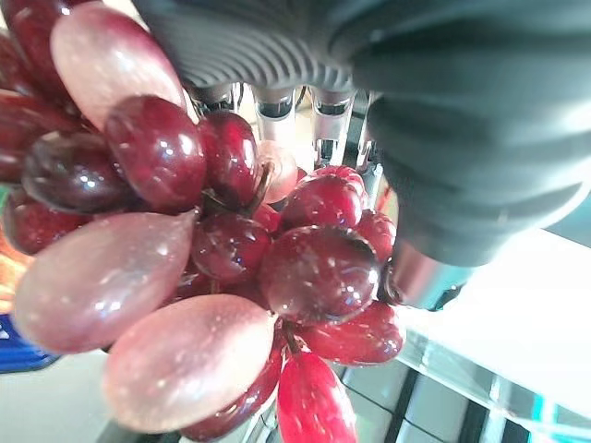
depth of the point at (90, 284)
A) 4 centimetres
B) 2 centimetres
C) 7 centimetres
D) 13 centimetres
Answer:
C
Depth reading at the point at (76, 275)?
A) 18 centimetres
B) 4 centimetres
C) 7 centimetres
D) 11 centimetres
Answer:
C
What's the camera depth reading for the point at (508, 46)?
A) 6 centimetres
B) 4 centimetres
Answer:
B
